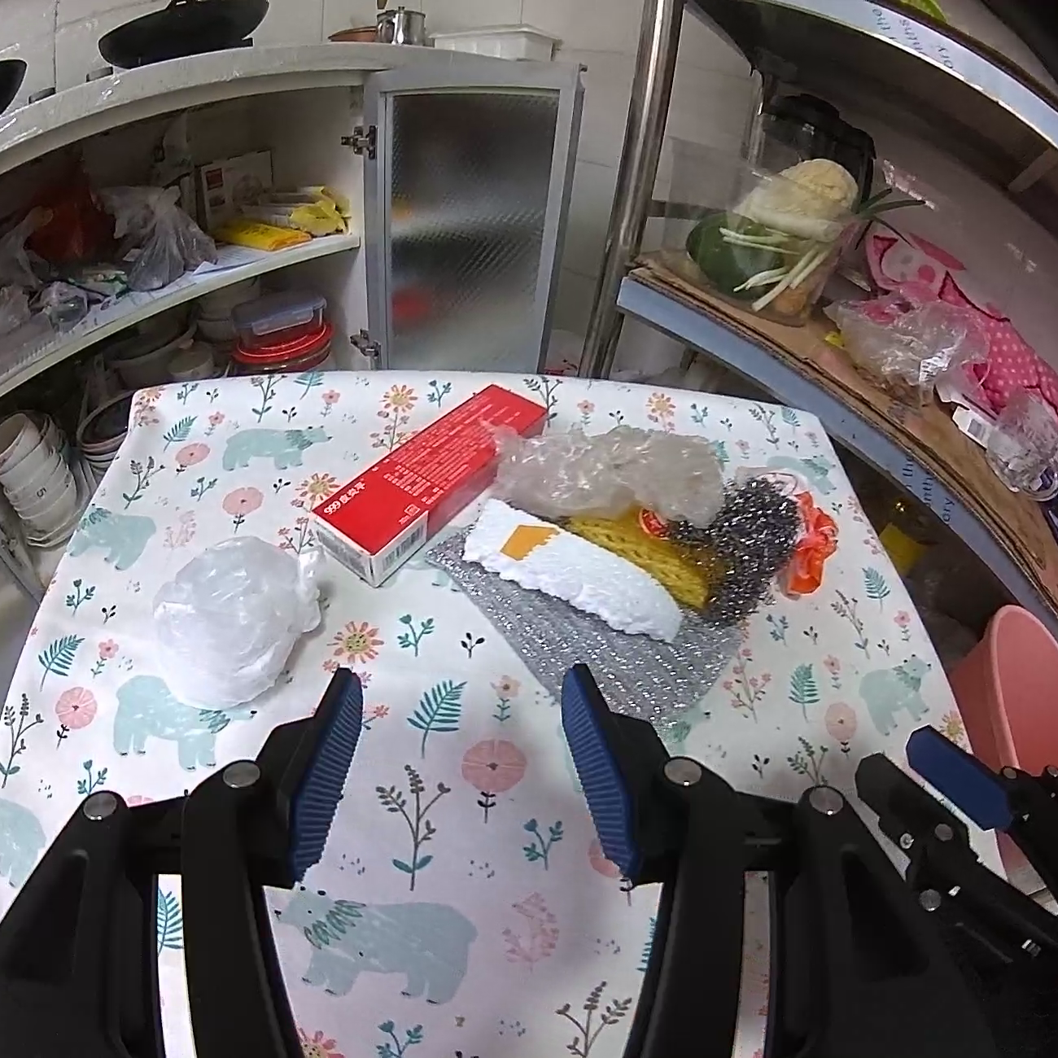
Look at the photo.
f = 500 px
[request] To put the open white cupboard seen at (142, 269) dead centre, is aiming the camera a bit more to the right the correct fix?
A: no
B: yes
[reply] A
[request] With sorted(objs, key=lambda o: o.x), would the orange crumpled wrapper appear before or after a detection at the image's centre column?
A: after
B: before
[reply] A
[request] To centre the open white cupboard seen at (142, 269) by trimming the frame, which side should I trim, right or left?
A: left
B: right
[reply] B
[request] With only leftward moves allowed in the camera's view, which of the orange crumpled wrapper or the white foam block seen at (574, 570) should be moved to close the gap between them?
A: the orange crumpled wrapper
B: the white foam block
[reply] A
